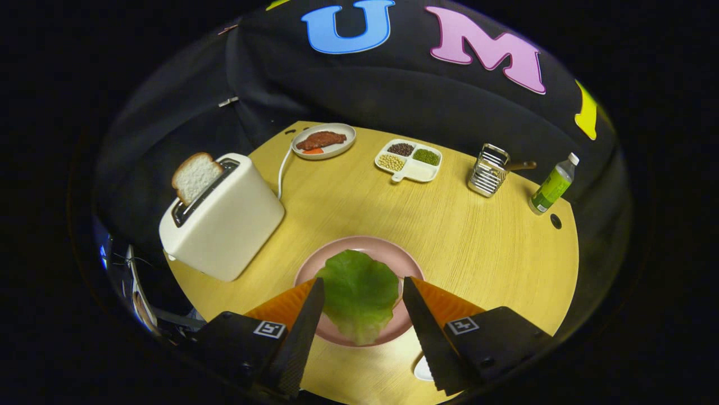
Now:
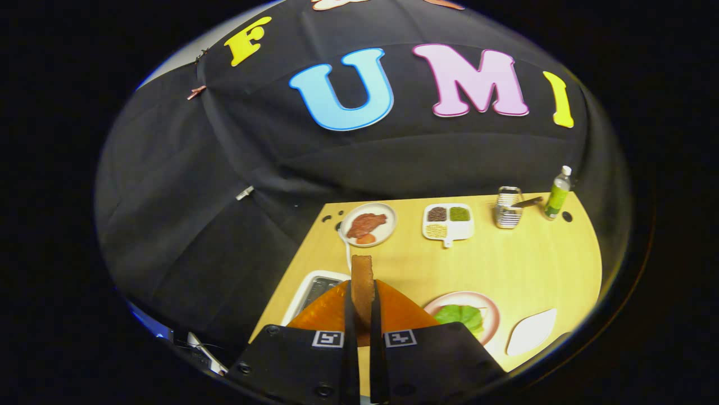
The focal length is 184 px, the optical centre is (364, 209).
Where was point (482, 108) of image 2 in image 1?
[489, 66]
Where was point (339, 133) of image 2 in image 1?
[328, 55]
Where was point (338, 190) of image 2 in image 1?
[315, 111]
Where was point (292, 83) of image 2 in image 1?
[303, 18]
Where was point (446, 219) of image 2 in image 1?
[408, 156]
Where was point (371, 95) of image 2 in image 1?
[368, 29]
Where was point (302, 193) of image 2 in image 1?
[280, 109]
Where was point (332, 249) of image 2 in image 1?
[276, 156]
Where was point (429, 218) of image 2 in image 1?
[390, 149]
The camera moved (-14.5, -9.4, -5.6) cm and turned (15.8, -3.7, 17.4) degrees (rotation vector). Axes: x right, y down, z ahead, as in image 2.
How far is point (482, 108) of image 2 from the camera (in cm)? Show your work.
Same point in image 1: (489, 66)
Lens distortion: too large to triangulate
Depth by eye ~ 37.9 cm
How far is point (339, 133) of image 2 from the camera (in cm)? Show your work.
Same point in image 1: (328, 55)
Lens distortion: too large to triangulate
Depth by eye ~ 56.8 cm
